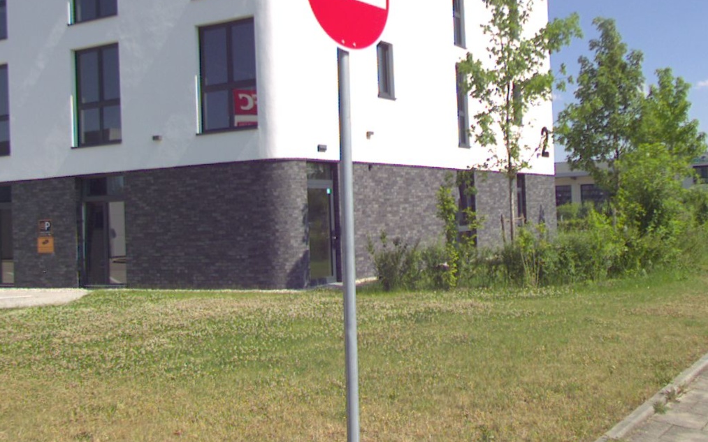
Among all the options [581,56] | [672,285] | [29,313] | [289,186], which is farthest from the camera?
[581,56]

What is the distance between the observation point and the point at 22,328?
11259 millimetres

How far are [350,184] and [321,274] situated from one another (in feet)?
11.7

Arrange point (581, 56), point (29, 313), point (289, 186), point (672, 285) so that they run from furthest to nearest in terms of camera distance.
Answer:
1. point (581, 56)
2. point (289, 186)
3. point (29, 313)
4. point (672, 285)

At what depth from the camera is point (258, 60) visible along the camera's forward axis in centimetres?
1565

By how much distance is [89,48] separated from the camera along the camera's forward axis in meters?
18.0

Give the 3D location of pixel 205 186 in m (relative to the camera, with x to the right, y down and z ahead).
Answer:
(-3.47, -0.78, 16.39)

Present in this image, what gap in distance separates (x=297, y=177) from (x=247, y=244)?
1.87 metres

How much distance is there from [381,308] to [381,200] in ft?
25.5

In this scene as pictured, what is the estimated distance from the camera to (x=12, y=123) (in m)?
19.3

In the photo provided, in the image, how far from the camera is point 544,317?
8997 millimetres

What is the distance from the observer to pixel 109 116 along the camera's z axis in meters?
18.3

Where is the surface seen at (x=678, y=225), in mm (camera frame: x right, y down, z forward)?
(6572, 96, 13996)

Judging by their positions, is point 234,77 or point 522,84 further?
point 234,77

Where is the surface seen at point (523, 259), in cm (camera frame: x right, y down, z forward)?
(307, 67, 1261)

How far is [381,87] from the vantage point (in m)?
19.2

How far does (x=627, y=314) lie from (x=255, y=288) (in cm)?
882

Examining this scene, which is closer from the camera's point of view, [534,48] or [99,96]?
[534,48]

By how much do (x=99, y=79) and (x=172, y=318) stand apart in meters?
9.46

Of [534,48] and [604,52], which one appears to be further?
[604,52]

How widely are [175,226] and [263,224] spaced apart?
2.53m

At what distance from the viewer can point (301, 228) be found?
1573 cm

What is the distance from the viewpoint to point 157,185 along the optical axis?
670 inches
